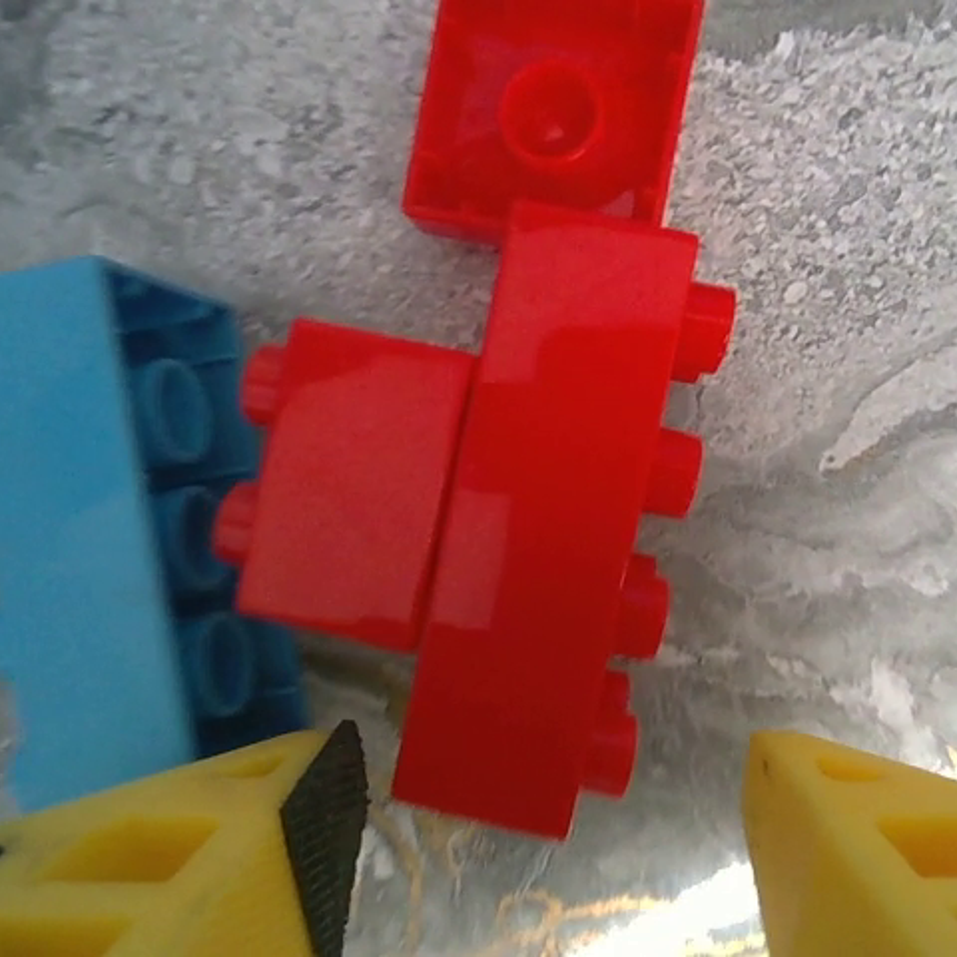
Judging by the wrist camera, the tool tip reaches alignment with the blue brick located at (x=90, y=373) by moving up.
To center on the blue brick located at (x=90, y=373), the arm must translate left.
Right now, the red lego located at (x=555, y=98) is 3 inches from the gripper tips.
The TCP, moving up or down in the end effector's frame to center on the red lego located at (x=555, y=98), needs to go 3 inches up.
